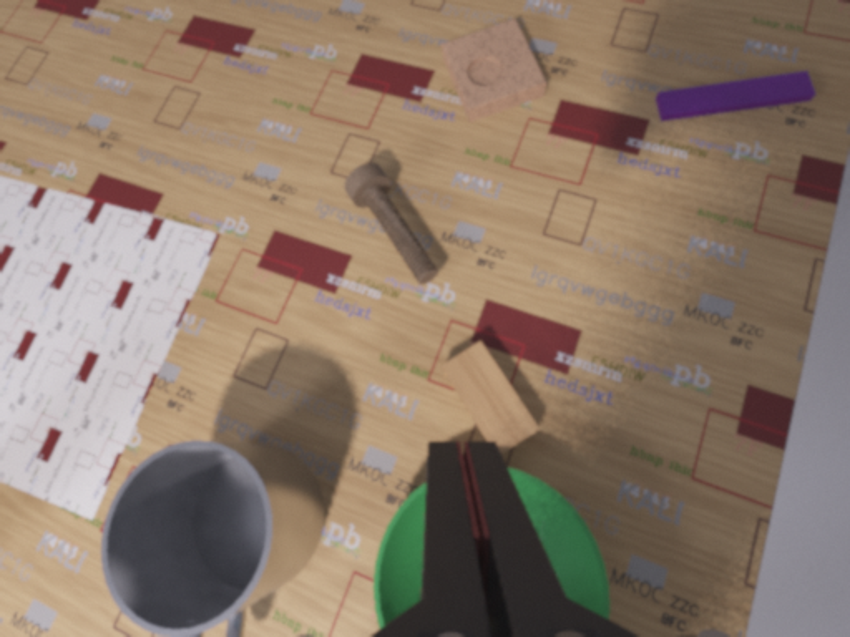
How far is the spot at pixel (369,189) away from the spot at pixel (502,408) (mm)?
171
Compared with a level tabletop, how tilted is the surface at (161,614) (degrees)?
90
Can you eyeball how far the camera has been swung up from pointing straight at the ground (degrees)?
18
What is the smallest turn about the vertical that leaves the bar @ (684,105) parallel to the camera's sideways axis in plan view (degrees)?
4
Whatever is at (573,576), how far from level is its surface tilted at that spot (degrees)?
45
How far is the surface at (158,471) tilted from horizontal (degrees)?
90
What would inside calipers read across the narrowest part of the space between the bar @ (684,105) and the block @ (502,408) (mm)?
208
